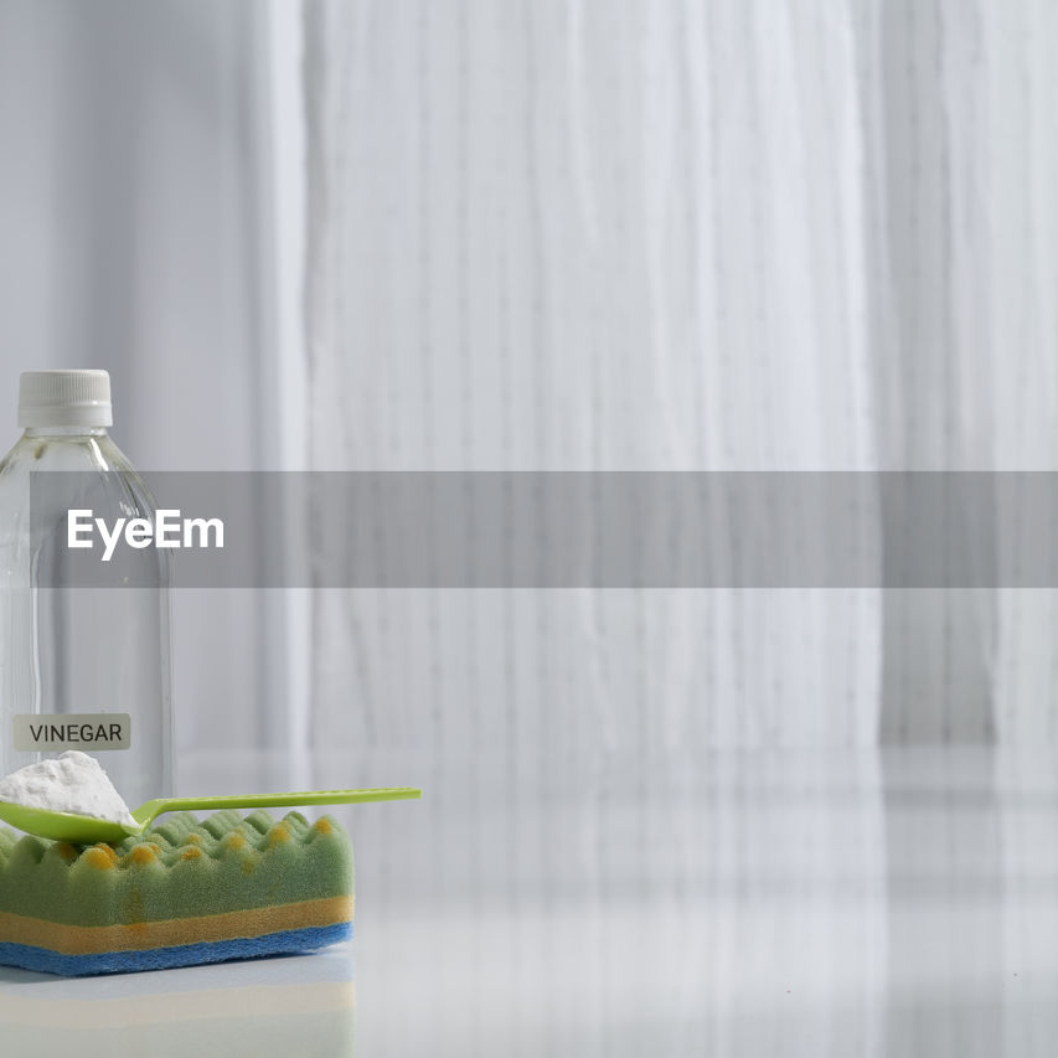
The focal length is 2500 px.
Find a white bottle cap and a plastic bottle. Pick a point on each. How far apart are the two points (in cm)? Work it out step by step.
White bottle cap: at (65, 400), depth ≈ 76.9 cm
Plastic bottle: at (67, 624), depth ≈ 80.1 cm
Gap in the image plane ≈ 7.1 cm
Depth gap = 80.1 − 76.9 = 3.2 cm
Total distance = √(gap in the image plane² + depth gap²) = √(7.1² + 3.2²) = 7.8 cm
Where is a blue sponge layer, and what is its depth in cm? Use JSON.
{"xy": [153, 954], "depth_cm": 70.3}
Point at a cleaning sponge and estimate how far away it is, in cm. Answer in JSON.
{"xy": [161, 897], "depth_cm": 70.0}
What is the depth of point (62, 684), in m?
0.803
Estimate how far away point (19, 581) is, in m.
0.797
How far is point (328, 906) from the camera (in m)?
0.726
